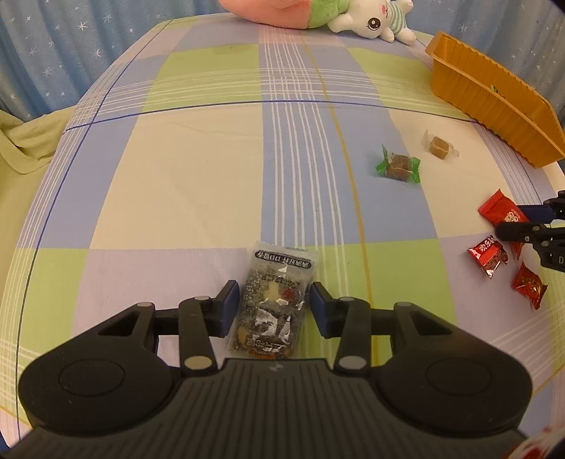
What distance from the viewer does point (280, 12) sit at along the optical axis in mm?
351

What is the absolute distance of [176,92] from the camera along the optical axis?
0.287 metres

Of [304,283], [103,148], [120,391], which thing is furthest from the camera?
[103,148]

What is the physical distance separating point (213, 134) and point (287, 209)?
0.114 meters

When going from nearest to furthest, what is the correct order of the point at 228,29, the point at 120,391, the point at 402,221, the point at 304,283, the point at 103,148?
the point at 120,391, the point at 304,283, the point at 402,221, the point at 103,148, the point at 228,29

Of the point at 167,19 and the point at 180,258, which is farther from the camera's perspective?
the point at 167,19

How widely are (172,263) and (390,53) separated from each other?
1.562 feet

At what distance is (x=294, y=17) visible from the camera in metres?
0.355

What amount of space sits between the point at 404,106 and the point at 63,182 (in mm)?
418

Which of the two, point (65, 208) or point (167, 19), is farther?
point (167, 19)

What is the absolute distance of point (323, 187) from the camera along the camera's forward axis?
217 mm

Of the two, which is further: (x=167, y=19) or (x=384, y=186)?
(x=167, y=19)

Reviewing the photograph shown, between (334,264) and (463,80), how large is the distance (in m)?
0.302

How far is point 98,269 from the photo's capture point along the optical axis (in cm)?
17.6

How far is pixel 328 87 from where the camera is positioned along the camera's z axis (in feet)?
0.957

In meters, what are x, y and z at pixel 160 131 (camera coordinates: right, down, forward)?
(-0.123, -0.099, 0.251)

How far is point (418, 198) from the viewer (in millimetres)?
213

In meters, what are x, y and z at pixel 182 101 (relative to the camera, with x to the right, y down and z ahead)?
(-0.112, -0.147, 0.277)

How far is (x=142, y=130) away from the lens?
253 millimetres

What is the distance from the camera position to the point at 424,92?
30.5 cm

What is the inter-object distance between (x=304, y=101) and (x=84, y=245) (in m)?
0.270

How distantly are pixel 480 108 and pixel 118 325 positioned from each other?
1.414 feet

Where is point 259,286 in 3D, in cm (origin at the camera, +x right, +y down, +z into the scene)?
(-0.9, 3.5, 14.9)
